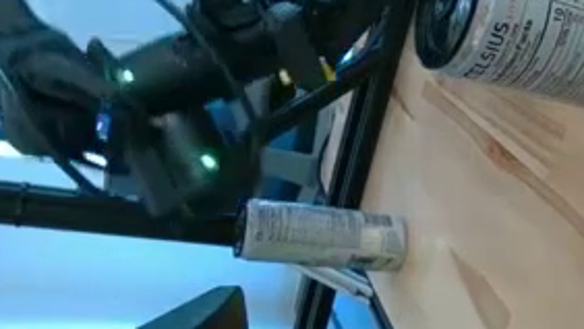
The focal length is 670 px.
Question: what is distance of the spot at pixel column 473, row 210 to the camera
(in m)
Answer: About 0.531 m.

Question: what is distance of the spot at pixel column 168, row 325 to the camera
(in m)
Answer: About 0.092 m.

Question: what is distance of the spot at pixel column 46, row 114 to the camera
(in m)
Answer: About 0.479 m.

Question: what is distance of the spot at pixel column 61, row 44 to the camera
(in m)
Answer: About 0.492 m.

